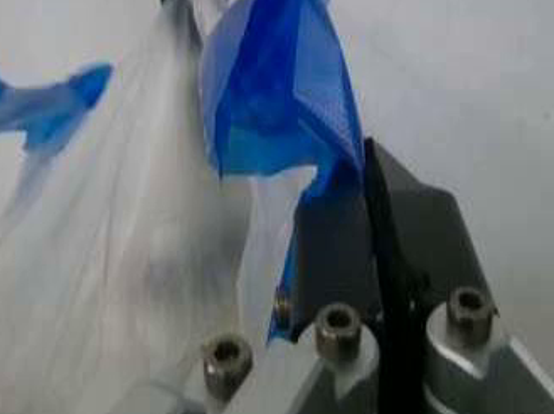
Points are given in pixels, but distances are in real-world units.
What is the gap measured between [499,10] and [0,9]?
1.348ft

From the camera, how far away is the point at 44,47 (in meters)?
0.478

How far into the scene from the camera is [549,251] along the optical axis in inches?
16.85

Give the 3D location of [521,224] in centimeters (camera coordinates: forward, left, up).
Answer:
(42.8, -19.6, -1.0)

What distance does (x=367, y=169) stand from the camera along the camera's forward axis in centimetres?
13.4

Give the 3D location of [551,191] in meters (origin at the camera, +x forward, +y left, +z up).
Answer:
(0.416, -0.216, 0.009)

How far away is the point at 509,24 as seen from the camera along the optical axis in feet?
1.284

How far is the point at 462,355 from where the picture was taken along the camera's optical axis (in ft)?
0.281

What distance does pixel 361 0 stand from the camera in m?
0.410

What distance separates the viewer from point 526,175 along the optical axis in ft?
1.369

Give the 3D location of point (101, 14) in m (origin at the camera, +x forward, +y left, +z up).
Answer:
(0.458, 0.144, 0.121)

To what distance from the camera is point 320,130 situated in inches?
5.23

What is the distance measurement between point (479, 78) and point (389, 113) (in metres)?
0.070

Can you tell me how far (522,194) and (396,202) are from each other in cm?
34.7

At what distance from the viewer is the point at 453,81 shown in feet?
1.348

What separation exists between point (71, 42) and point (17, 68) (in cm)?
5.8
